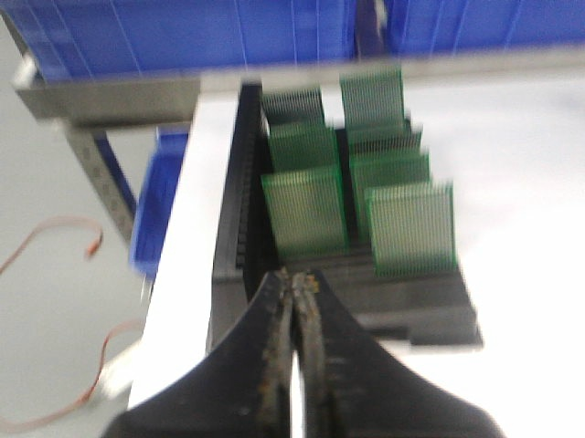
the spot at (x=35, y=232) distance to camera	145.0 cm
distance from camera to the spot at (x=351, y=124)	42.6 cm
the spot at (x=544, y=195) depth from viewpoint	43.0 cm
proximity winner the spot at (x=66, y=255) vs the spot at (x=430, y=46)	the spot at (x=430, y=46)
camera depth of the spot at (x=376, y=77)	40.6 cm
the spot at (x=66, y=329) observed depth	120.4 cm
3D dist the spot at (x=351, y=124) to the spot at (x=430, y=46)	19.3 cm
